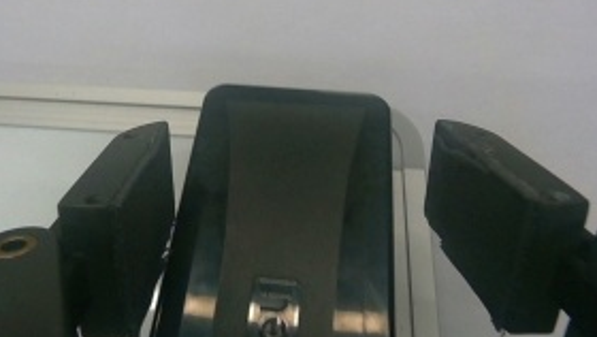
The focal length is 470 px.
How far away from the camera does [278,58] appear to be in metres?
0.181

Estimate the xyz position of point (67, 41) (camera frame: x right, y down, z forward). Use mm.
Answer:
(-94, -52, 181)

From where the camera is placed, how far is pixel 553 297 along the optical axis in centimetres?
7.5

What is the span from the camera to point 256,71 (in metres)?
0.177

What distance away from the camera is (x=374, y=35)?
18.9cm

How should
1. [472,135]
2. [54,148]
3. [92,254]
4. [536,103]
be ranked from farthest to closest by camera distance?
[536,103] → [54,148] → [472,135] → [92,254]

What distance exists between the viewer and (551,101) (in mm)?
176

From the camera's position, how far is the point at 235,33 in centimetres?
18.7

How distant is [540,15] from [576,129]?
0.190 feet

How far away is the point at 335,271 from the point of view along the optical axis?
0.082 m

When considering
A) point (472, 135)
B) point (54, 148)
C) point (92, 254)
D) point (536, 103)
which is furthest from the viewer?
point (536, 103)

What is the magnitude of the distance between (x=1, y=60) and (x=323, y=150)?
15.2 centimetres

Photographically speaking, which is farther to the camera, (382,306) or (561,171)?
(561,171)

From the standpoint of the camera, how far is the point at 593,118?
6.82 inches

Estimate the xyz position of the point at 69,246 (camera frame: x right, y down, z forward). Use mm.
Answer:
(-35, 12, 68)

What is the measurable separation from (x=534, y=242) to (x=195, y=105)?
11.3cm

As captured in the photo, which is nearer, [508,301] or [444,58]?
[508,301]

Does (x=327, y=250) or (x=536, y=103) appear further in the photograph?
(x=536, y=103)

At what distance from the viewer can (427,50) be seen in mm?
186

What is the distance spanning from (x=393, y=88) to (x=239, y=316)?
121 mm

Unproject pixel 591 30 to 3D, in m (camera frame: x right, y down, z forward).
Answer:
(0.120, -0.056, 0.196)

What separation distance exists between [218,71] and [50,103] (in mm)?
61
